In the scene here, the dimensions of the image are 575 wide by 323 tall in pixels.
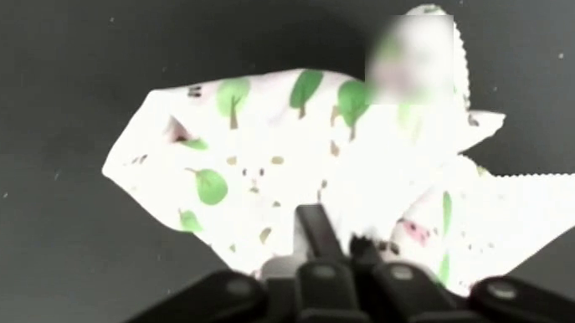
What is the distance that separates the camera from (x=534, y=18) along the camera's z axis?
259mm

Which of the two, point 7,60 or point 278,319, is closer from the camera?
point 278,319

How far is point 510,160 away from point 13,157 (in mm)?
227

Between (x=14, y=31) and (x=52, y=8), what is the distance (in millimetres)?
20

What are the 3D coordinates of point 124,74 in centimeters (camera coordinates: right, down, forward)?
(-7.1, -3.8, 26.2)

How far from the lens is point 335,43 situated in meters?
0.259

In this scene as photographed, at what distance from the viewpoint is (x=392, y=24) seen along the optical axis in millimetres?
245

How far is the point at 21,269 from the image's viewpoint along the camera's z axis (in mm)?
307

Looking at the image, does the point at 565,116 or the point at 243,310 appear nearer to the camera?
the point at 243,310

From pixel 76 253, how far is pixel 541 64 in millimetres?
230

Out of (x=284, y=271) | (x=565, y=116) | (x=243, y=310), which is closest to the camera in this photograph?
(x=243, y=310)

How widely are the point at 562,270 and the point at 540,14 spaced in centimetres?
12.9

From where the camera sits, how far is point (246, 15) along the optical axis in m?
0.253

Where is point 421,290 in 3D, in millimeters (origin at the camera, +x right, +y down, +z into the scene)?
(26, 26, 125)

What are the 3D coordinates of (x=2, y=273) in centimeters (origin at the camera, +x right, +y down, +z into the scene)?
(-15.0, 5.9, 30.8)

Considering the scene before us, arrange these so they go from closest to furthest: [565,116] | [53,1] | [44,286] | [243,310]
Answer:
1. [243,310]
2. [53,1]
3. [565,116]
4. [44,286]

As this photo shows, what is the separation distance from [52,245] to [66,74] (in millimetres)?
93

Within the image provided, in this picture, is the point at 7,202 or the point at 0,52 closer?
the point at 0,52

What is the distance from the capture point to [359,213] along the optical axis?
0.186 m

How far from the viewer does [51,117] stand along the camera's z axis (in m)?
0.270

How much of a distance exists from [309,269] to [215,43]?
5.93 inches

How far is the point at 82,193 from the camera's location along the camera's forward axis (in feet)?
0.944

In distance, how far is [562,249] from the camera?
12.12 inches
